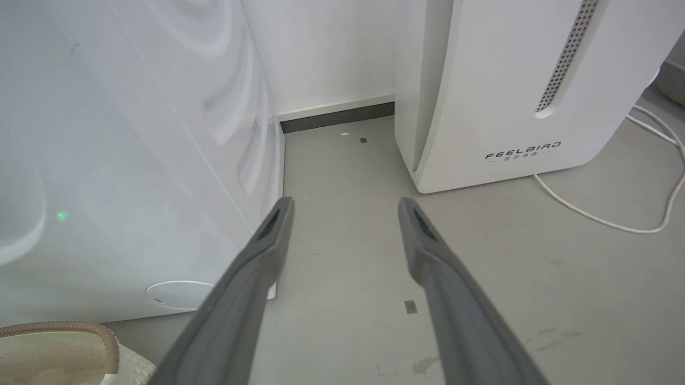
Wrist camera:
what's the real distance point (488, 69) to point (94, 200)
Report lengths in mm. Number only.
464

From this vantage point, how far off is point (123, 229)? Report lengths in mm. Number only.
256

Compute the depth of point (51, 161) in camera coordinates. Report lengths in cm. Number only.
19.1

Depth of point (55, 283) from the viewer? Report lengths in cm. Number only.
31.5

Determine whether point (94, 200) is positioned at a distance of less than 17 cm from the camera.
nope

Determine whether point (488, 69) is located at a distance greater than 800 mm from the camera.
nope

